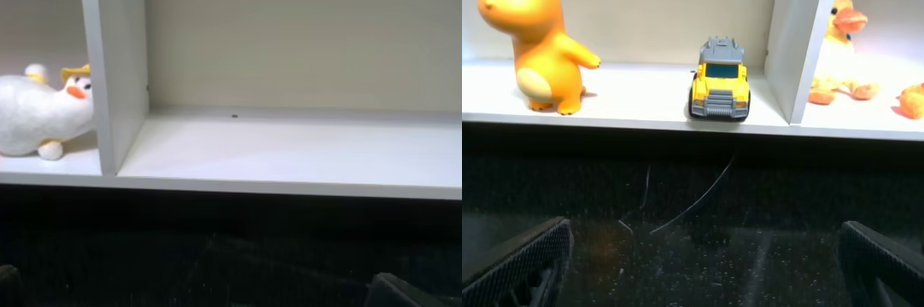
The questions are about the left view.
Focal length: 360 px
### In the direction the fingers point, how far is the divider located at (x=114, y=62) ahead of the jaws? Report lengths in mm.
249 millimetres.

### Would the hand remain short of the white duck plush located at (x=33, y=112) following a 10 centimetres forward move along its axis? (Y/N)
Y.

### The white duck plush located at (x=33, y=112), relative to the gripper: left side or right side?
Left.

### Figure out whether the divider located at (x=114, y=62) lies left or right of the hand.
Left.

